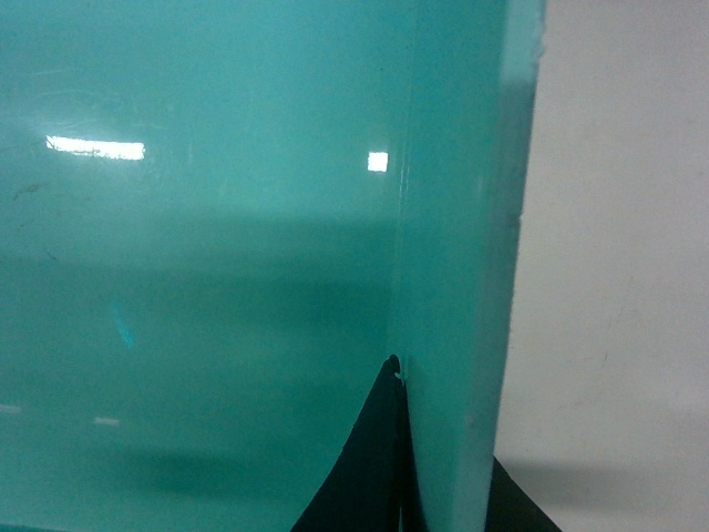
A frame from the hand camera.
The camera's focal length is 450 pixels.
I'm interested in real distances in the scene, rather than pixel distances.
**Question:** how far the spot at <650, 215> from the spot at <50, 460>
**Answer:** 0.226 m

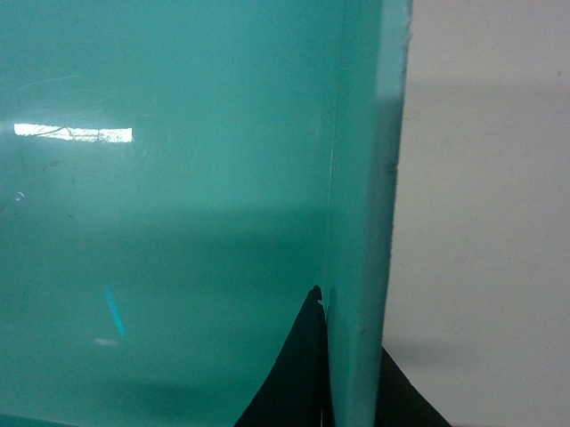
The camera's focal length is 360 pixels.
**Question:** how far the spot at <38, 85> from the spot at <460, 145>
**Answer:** 0.195 m

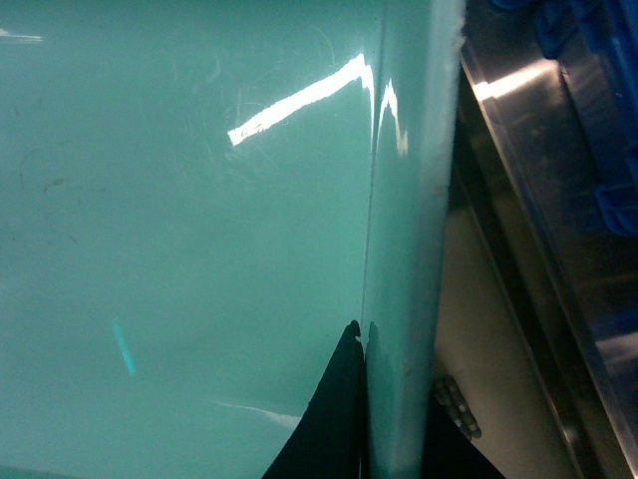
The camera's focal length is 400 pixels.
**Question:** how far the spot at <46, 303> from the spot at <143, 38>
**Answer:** 0.114 m

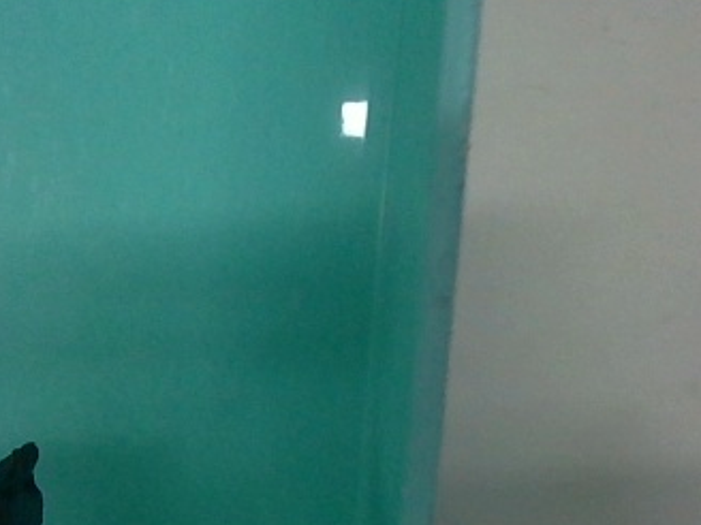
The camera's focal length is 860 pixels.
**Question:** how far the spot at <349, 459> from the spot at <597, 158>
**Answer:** 0.084 m

